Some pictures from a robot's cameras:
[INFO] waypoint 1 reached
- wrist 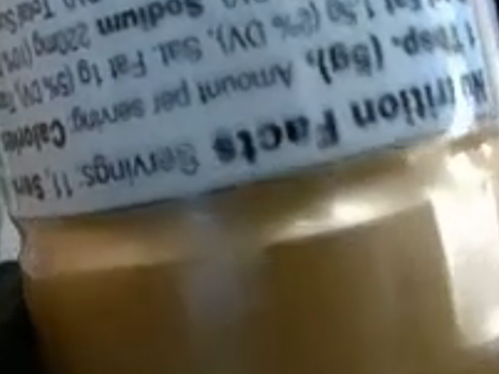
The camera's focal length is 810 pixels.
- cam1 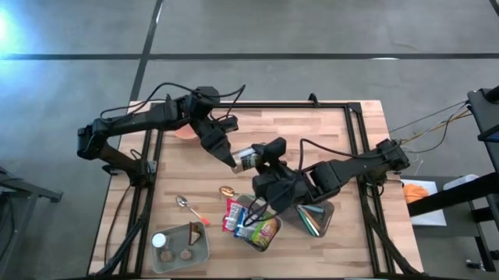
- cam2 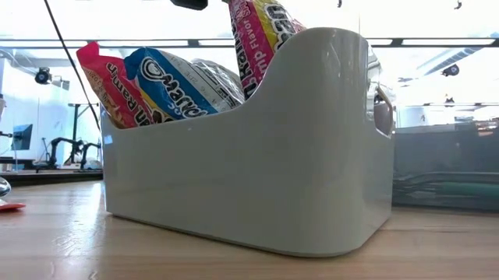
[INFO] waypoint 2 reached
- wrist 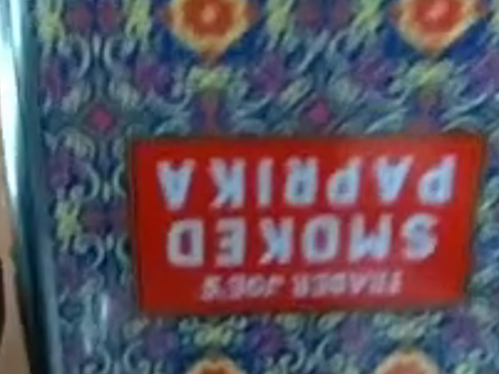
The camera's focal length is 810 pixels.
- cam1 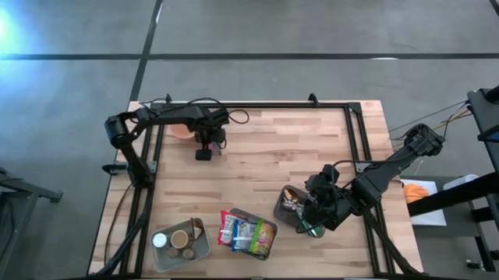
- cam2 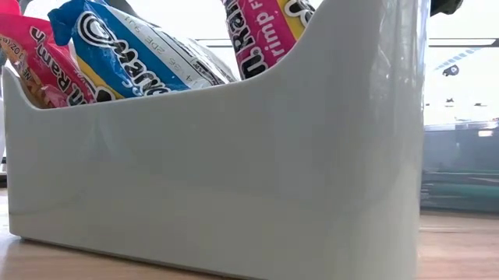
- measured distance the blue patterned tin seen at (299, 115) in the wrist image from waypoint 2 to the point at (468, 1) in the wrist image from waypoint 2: 0.019 metres.
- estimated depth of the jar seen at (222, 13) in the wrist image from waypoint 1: 0.070 metres.
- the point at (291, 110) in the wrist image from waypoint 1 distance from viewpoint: 0.071 metres.
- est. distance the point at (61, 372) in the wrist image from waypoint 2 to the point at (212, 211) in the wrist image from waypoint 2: 0.025 metres.
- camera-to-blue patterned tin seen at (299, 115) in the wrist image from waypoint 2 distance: 0.079 metres.
